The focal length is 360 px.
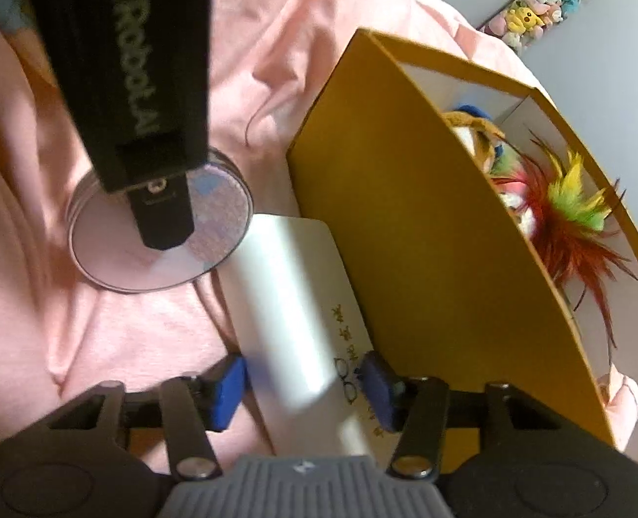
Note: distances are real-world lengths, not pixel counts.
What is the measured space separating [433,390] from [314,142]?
0.137 meters

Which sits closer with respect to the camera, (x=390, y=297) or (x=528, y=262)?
(x=528, y=262)

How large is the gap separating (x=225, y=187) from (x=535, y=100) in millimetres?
283

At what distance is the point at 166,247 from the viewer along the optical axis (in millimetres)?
113

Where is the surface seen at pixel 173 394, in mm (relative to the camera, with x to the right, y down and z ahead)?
(-36, 34, 82)

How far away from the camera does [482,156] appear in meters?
0.207

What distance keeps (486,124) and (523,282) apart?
5.31 inches

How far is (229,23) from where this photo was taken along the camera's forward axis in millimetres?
165

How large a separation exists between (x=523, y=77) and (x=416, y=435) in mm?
598

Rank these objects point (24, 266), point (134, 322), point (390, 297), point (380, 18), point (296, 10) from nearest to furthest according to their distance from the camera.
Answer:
point (24, 266), point (134, 322), point (390, 297), point (296, 10), point (380, 18)

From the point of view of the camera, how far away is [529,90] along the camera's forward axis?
0.832 feet

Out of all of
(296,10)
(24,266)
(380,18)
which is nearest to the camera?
(24,266)

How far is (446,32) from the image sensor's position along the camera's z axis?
1.466ft

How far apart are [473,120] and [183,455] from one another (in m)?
0.222

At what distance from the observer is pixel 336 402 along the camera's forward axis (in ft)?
0.458

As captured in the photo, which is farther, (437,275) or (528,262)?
(437,275)

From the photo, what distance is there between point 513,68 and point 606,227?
14.55 inches

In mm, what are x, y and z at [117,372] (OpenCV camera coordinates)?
(-77, 43, 122)

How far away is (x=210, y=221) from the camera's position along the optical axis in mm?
126

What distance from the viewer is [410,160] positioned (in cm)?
13.5

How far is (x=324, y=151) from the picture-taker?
177mm

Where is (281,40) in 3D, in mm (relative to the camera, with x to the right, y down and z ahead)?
(-21, -129, 189)

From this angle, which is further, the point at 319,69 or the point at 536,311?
the point at 319,69
